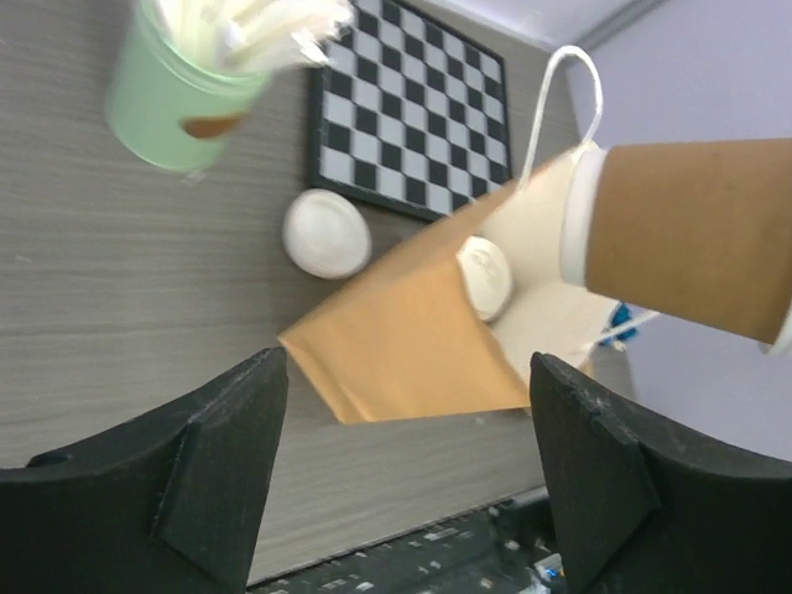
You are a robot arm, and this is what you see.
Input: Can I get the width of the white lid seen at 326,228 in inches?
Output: 3.6 inches
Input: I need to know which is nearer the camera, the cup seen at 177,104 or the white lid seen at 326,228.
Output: The cup
